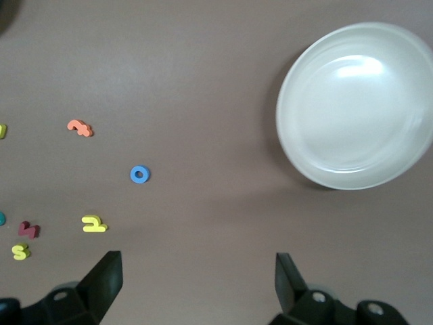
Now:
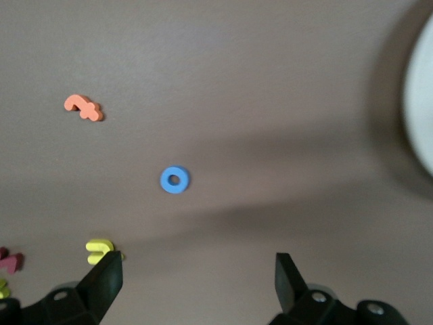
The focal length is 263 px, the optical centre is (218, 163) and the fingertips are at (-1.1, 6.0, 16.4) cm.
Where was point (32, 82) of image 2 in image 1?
[46, 111]
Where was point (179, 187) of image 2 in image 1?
[142, 179]
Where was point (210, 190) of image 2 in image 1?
[163, 181]
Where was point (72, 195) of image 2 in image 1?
[72, 185]
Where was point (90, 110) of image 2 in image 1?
[84, 129]
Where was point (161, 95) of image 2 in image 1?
[130, 119]
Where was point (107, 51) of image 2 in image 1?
[95, 92]
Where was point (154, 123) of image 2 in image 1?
[126, 137]
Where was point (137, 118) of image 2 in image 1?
[115, 134]
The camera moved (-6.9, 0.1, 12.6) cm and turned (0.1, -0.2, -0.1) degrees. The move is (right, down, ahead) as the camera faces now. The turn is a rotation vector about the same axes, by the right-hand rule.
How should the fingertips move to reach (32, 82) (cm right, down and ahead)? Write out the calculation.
Same point in image 1: (46, 111)
Lens distortion: small
Without the rotation = (46, 111) rotated by (-0.1, 0.2, 0.1) degrees = (47, 111)
Parallax in y = 111 - 82 = 29 px
Pixels from centre = 111 - 163 = -52 px
Depth = (focal length * move down - pixels from centre * move ahead) / parallax = (263 * 0.1 - (-52) * 12.6) / 29 = (26.3 - (-655.2)) / 29 = 681.5 / 29 = 23.5 cm
Right of the camera ~ -16.9 cm
Down from the camera ~ -7.4 cm
Offset = (right, down, depth) - fingertips = (-16.9, -7.4, 23.5) - (-1.1, 6.0, 16.4) = (-15.8, -13.4, 7.1) cm
Is that point where the fingertips would close? no
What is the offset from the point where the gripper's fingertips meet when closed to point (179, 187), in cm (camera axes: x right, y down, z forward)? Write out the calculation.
Same point in image 1: (142, 179)
Lens distortion: small
Without the rotation = (142, 179) rotated by (-0.1, 0.2, 0.1) degrees = (143, 179)
Parallax in x = 143 - 179 = -36 px
Pixels from centre = 143 - 218 = -75 px
Depth = (focal length * move right - pixels from centre * move ahead) / parallax = (263 * (-6.9) - (-75) * 12.6) / (-36) = (-1814.7 - (-945)) / (-36) = -869.7 / (-36) = 24.2 cm
Right of the camera = (x - centre x) * depth / focal length = (179 - 218) * 24.2 / 263 = -3.6 cm
Down from the camera = (y - centre y) * depth / focal length = (187 - 163) * 24.2 / 263 = 2.2 cm
Offset = (right, down, depth) - fingertips = (-3.6, 2.2, 24.2) - (-1.1, 6.0, 16.4) = (-2.5, -3.8, 7.8) cm
Is that point where the fingertips would close? no
